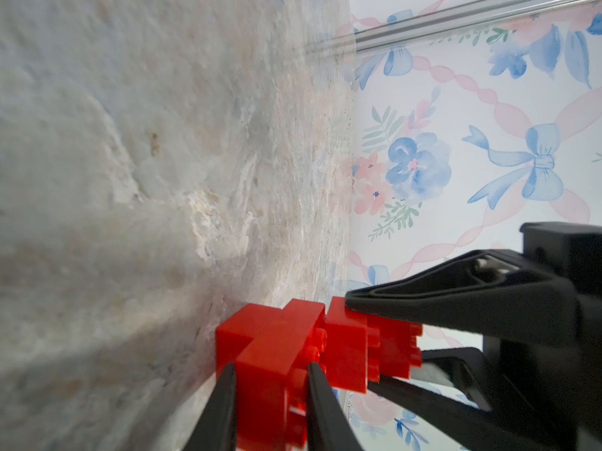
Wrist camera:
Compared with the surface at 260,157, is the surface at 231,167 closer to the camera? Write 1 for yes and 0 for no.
1
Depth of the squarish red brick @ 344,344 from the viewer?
Approx. 0.119 m
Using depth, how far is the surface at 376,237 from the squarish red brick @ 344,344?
Approx. 0.548 m
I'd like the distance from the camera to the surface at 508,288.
Approx. 0.099 m
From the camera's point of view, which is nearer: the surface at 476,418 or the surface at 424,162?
The surface at 476,418
